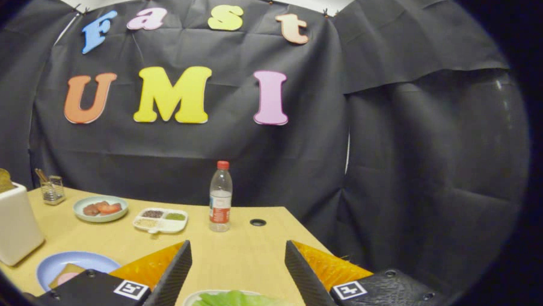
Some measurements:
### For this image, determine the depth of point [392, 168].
I'd say 0.704 m.

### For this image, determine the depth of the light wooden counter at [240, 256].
I'd say 0.397 m.

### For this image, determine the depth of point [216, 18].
I'd say 0.785 m.

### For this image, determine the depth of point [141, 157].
I'd say 0.732 m.

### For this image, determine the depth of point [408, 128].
I'd say 0.641 m.

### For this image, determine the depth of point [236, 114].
I'd say 0.860 m.

